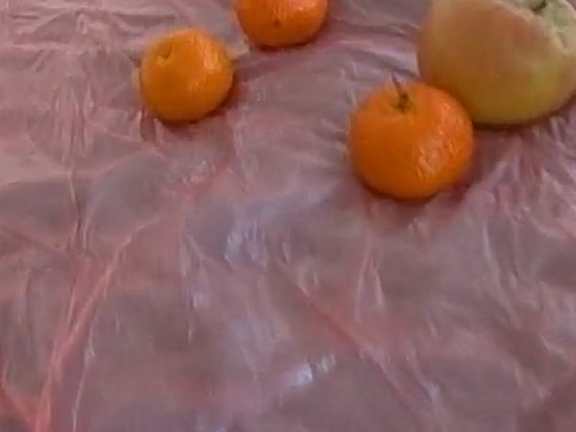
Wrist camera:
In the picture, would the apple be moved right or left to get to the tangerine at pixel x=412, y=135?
left

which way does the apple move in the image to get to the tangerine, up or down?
down

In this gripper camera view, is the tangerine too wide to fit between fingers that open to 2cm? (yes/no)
Yes.

